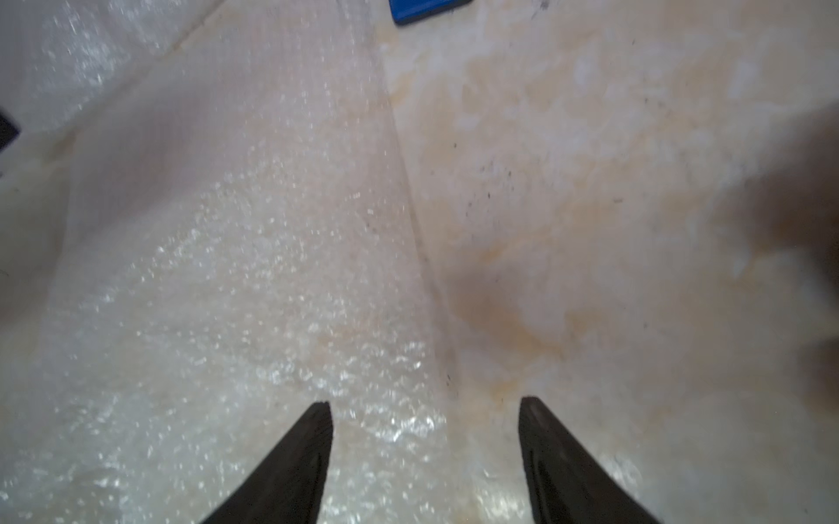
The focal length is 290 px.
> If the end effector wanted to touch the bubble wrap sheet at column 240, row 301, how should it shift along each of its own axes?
13.2 centimetres left, 3.2 centimetres down, 11.1 centimetres forward
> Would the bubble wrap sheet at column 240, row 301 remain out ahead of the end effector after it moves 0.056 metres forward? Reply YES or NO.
YES
